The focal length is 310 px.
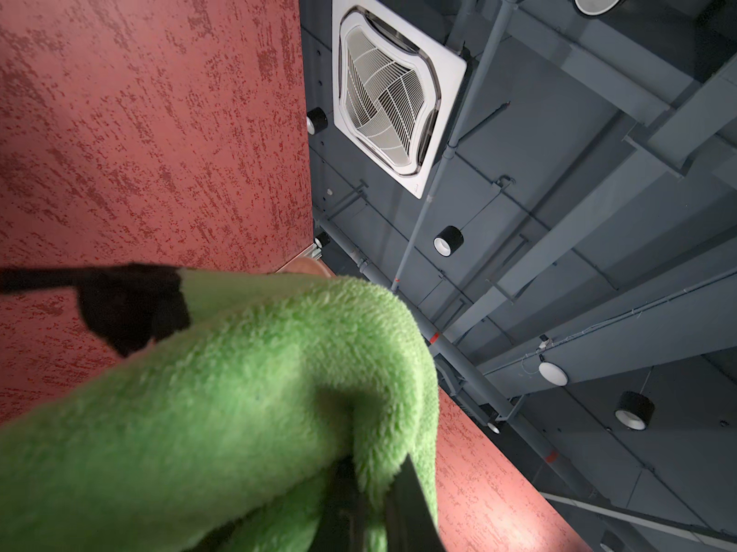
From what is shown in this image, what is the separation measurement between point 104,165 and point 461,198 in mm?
2947

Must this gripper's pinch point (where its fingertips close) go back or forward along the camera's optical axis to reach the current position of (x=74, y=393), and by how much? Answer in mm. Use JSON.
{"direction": "back", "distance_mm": 30}

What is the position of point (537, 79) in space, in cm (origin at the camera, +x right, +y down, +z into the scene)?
(110.3, -119.7, 198.0)

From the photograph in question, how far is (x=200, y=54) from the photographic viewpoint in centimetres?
36.8

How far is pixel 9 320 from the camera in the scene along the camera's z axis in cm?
42.8

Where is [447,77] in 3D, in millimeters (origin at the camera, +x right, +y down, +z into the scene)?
(405, -956, 1579)

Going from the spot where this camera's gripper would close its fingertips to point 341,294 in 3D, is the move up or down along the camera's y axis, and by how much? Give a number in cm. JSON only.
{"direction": "up", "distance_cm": 4.5}

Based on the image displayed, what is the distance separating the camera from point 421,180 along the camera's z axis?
214.6 cm

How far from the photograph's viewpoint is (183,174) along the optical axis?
0.460 metres

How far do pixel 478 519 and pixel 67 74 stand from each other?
1.001 m

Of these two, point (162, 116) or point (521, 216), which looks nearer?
point (162, 116)

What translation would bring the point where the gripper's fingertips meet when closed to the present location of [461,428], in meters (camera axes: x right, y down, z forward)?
(0.241, 0.322, 0.710)

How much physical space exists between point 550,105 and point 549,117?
0.074 m

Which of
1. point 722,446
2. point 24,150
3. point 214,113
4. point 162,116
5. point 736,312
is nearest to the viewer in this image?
point 24,150

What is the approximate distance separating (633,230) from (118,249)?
108.59 inches

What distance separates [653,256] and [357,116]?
2266 millimetres

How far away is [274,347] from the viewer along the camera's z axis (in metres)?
0.071

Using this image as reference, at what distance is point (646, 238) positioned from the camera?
6.774 ft

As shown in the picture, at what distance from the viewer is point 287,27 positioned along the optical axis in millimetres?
422

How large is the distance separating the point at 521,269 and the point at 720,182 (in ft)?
3.705

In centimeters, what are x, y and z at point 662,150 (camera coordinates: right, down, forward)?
(127.2, -51.1, 130.4)

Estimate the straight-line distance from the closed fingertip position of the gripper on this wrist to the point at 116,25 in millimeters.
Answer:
421

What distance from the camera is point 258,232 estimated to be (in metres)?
0.690

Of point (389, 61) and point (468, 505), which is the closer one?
point (468, 505)

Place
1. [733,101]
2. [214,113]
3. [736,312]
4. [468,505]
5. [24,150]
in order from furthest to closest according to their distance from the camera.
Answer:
[736,312], [733,101], [468,505], [214,113], [24,150]

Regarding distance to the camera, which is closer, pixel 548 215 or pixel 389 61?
pixel 389 61

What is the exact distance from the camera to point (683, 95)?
4.039 ft
